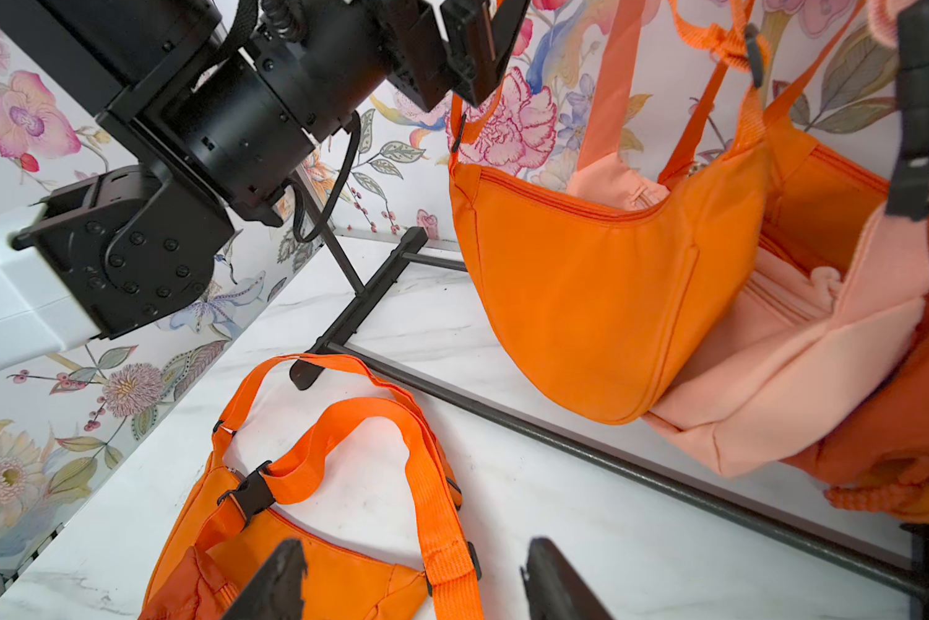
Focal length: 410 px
### Robot, how far are your fingertips from the dark plastic buckle at (250,493)?
approximately 40.6 centimeters

### Measure the sideways offset of the strap at (292,475) from the jaws.
left by 12.9 centimeters

### The orange bag at (601,323): left or right of the hand?
right

### If the hand keeps moving straight where it points, how far until the fingertips are level with the strap at (292,475)?
approximately 26.1 centimeters

